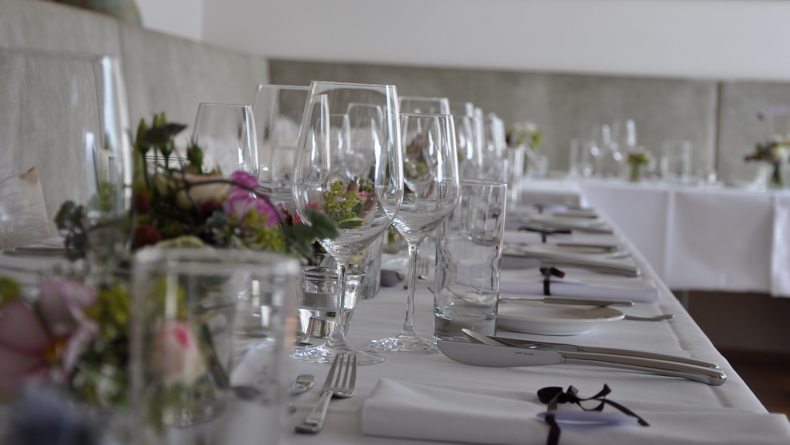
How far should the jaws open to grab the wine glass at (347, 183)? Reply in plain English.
Something like 8.7 centimeters.
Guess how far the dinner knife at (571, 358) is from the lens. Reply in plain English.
About 84.4 centimeters.
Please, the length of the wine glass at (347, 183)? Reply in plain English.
About 22.4 centimeters.
